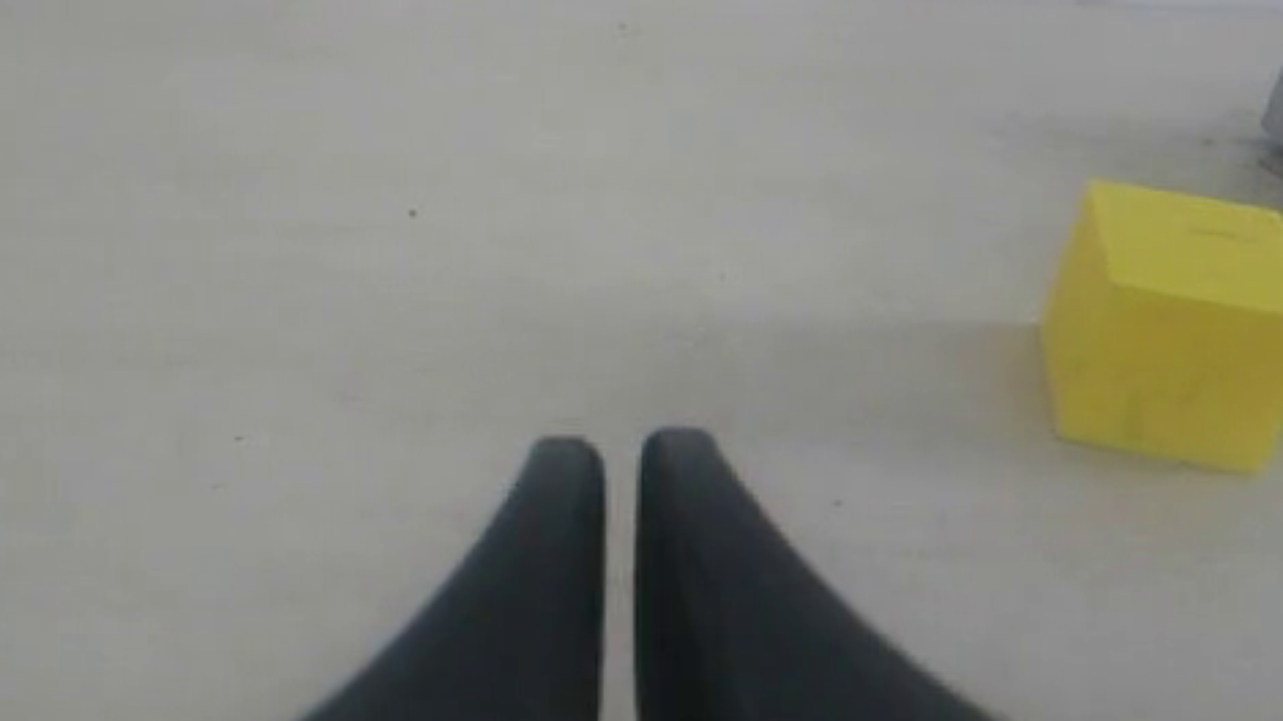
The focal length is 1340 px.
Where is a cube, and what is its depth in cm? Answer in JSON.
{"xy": [1180, 326], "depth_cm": 38.9}
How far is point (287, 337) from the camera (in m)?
0.417
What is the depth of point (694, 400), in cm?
41.5
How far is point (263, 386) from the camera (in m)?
0.396
